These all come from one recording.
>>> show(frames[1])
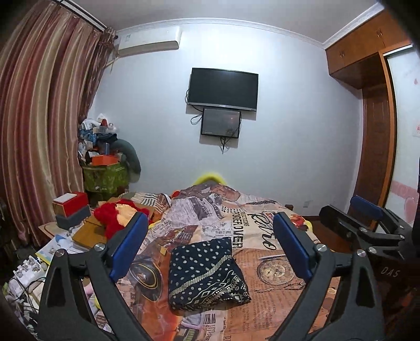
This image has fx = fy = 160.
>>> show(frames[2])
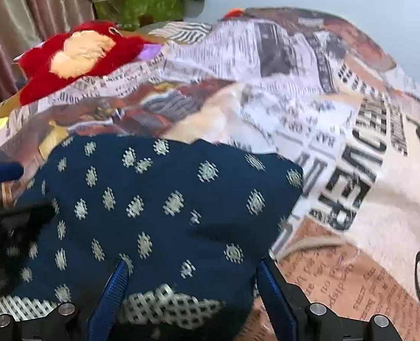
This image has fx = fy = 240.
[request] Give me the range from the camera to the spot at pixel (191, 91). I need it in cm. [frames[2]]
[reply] 31
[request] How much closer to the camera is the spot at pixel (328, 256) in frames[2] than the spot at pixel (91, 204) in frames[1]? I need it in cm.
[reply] 132
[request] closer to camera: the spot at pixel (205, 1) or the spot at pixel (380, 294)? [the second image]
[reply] spot at pixel (380, 294)
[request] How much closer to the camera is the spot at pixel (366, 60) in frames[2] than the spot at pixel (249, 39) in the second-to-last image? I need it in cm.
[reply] 110
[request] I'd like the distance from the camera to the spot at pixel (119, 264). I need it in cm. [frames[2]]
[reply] 9
